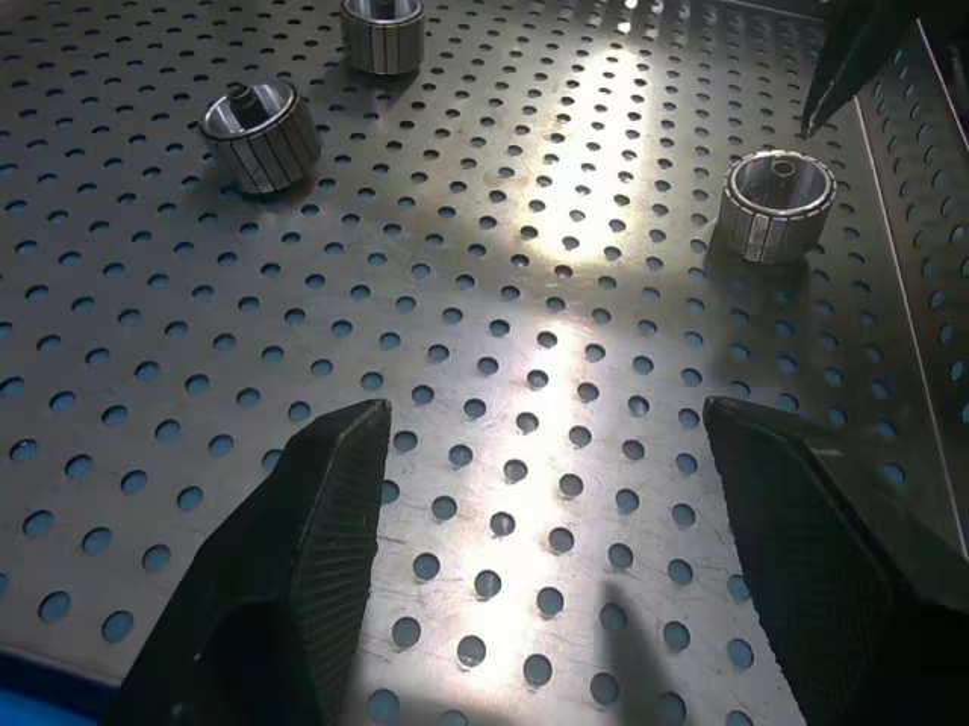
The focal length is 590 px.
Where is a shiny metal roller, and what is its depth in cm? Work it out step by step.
Pixel: (258, 129)
Opposite edges: (226, 165), (305, 104)
Apparent span = √((305 - 226)² + (165 - 104)²) = 100 px
Real span ≈ 3.3 cm
Depth = focal length × real span / apparent span = 590 × 3.3 / 100 = 19.5 cm
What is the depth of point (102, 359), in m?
0.163
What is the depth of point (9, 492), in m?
0.138
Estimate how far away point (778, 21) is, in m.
0.323
